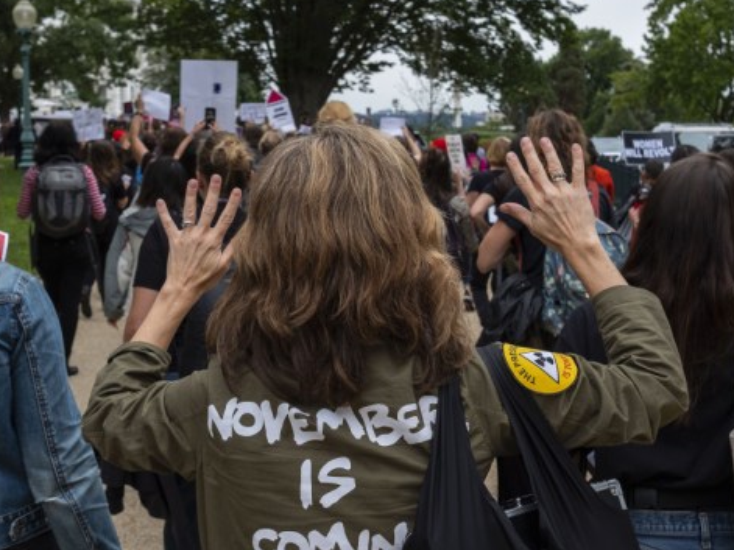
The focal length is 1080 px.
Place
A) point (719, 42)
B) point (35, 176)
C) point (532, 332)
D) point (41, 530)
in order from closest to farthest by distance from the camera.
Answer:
point (41, 530) < point (532, 332) < point (35, 176) < point (719, 42)

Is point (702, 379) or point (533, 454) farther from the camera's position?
point (702, 379)

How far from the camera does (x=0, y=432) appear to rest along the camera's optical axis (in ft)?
7.68

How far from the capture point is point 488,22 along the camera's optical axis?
91.3ft

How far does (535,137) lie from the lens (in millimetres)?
4757

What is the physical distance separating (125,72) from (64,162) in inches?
1311

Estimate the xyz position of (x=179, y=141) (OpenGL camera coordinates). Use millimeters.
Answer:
(-1159, 830, -6647)

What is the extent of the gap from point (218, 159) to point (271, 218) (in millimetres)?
2469

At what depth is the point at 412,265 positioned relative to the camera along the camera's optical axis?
5.87 feet

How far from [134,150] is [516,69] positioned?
19.6 m

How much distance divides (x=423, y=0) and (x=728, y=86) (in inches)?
783

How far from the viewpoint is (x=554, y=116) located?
493 cm

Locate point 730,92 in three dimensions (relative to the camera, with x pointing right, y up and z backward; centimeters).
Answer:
(1447, 728, -4352)

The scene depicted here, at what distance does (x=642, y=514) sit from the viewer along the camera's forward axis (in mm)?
2433

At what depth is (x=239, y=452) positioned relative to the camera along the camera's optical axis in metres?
1.80

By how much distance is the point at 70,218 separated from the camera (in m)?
7.24

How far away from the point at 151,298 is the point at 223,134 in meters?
0.83

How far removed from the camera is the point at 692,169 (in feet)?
8.32

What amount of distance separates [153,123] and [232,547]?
14.7 meters

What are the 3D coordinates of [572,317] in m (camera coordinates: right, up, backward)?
(0.46, -0.09, -2.47)

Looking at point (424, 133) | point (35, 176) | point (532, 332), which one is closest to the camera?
point (532, 332)

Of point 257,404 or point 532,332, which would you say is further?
point 532,332
